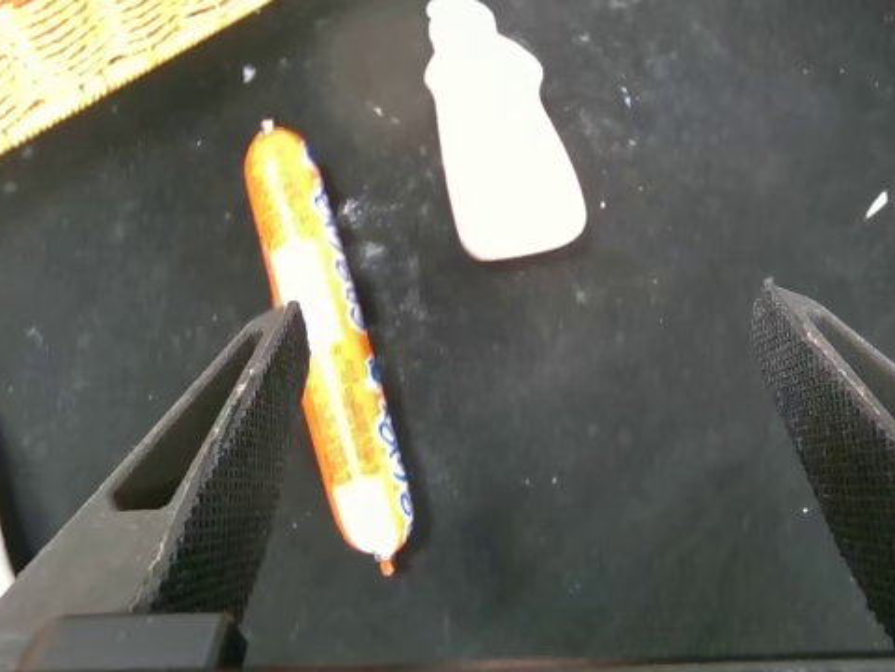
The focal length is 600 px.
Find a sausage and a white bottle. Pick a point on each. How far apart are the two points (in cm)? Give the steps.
Sausage: at (345, 407), depth ~ 21.3 cm
White bottle: at (519, 208), depth ~ 24.4 cm
Difference in the image plane ~ 10.0 cm
Depth difference = 24.4 - 21.3 = 3.1 cm
Total distance = sqrt(difference in the image plane**2 + depth difference**2) = sqrt(10.0**2 + 3.1**2) = 10.5 cm
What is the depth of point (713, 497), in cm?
26.1
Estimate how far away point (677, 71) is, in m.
0.308
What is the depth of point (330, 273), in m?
0.222
